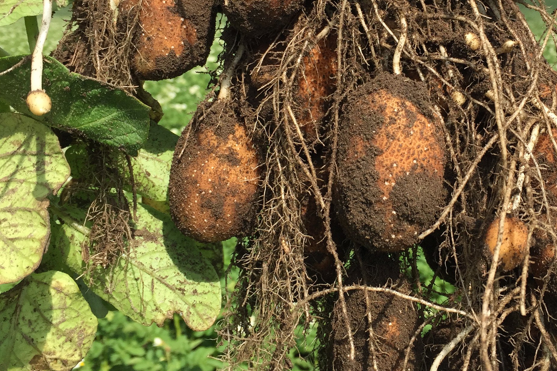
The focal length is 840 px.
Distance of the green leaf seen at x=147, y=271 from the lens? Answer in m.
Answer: approximately 0.407 m
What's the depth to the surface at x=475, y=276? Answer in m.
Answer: approximately 0.366 m
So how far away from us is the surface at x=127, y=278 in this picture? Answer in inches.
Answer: approximately 16.0 in
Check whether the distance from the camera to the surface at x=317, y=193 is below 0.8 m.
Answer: yep
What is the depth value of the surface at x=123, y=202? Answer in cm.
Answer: approximately 40.8 cm
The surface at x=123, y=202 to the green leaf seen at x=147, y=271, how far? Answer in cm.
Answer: approximately 3.5 cm
